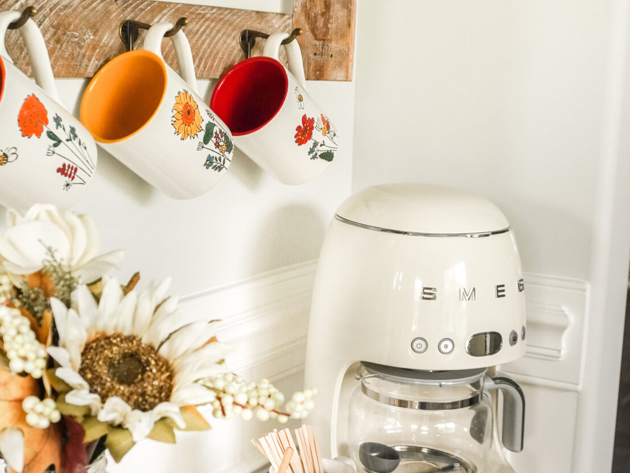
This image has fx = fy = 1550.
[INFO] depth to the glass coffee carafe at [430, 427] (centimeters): 152.3
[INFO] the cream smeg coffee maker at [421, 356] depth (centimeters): 142.0
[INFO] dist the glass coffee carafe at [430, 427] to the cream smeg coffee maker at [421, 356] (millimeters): 129
